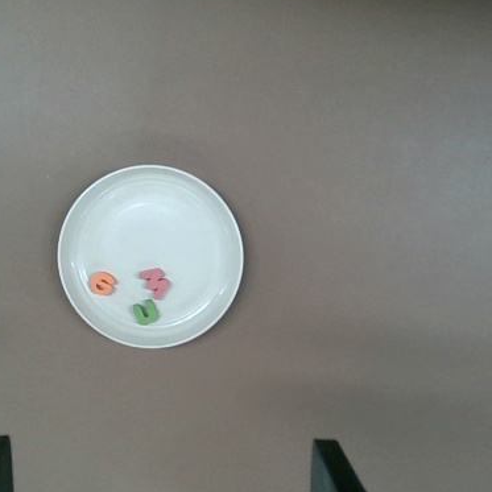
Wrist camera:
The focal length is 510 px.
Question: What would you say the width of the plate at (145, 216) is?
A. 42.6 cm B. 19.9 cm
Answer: B

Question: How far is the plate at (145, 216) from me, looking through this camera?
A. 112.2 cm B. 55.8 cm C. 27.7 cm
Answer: B

